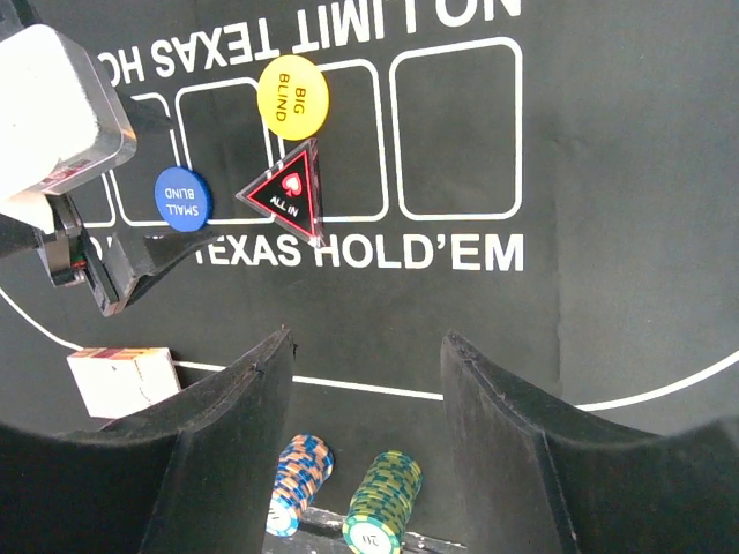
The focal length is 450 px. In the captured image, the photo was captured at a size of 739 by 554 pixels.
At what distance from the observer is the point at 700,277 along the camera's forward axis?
0.767ft

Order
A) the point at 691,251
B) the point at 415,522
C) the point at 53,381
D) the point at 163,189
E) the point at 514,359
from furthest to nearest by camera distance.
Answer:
the point at 53,381 → the point at 415,522 → the point at 163,189 → the point at 514,359 → the point at 691,251

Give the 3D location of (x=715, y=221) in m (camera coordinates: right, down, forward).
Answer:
(0.172, -0.030, 0.223)

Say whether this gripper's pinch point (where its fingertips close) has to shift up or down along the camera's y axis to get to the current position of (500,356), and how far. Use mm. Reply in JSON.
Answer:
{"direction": "down", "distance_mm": 28}

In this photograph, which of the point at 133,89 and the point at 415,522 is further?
the point at 415,522

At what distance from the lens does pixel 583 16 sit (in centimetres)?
21.5

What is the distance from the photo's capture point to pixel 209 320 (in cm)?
36.9

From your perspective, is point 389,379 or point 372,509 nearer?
point 372,509

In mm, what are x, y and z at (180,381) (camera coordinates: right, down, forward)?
(-171, 90, 407)

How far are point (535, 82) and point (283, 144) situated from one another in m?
0.155

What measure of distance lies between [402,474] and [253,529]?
0.804 feet

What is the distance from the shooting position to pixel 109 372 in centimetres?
40.6

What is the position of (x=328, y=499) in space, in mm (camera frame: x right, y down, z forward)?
(-36, 188, 390)

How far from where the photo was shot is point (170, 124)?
0.306 meters

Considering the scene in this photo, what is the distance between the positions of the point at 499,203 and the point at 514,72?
0.226ft

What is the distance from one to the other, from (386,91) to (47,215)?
0.596 ft

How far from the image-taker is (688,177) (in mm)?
221

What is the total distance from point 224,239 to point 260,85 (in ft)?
0.372

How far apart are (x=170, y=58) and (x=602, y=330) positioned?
0.327 m

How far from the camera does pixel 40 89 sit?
13.7 cm

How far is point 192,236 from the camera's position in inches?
10.96

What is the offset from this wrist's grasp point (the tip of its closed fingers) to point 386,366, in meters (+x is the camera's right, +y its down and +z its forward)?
(0.013, 0.041, 0.173)

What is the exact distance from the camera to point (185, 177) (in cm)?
32.6

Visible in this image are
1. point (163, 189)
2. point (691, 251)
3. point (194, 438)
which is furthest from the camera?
point (163, 189)

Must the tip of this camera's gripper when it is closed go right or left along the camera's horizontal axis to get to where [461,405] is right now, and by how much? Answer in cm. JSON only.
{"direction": "right", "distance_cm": 2.4}

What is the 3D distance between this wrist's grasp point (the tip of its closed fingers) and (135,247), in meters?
0.122
